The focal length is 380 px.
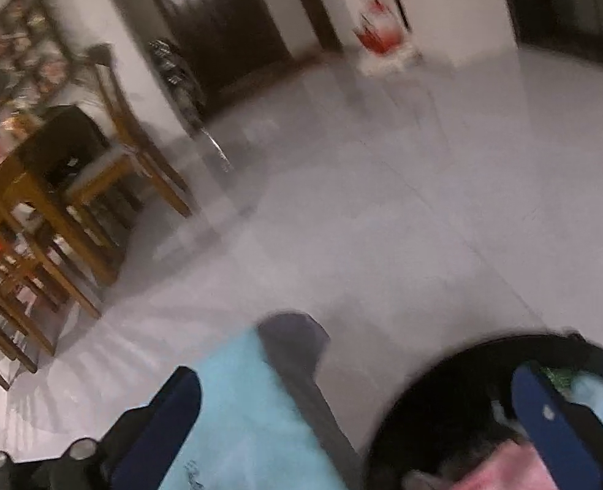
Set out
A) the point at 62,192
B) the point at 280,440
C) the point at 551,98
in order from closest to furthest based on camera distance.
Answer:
the point at 280,440 < the point at 551,98 < the point at 62,192

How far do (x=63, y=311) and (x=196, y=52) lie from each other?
3.259 meters

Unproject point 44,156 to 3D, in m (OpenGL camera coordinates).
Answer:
(-1.291, 0.443, -1.516)

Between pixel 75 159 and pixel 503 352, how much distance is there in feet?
8.263

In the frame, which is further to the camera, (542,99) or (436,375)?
(542,99)

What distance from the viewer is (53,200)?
138.6cm

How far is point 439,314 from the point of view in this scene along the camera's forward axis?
73.1cm

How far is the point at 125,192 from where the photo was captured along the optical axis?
2163 millimetres

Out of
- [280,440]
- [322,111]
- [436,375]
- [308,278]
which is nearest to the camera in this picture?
[436,375]

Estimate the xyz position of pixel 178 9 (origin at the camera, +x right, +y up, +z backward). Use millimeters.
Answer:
(-1506, 2665, -3557)

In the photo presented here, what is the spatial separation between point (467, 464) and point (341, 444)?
0.427 ft

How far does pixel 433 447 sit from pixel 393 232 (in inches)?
29.50

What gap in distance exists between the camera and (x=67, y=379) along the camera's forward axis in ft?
4.069

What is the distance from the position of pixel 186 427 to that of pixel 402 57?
2473 mm

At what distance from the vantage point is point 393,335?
2.464 ft

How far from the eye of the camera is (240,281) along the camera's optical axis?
114.7 centimetres

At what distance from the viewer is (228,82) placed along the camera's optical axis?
4074 mm

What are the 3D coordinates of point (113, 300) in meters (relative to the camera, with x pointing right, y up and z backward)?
(-0.829, -0.229, -1.496)

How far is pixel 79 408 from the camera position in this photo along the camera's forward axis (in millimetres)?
1065

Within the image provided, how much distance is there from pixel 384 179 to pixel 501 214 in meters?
0.447

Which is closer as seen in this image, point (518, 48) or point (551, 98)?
point (551, 98)

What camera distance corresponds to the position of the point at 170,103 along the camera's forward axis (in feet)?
9.409

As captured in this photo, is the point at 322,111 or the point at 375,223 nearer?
the point at 375,223
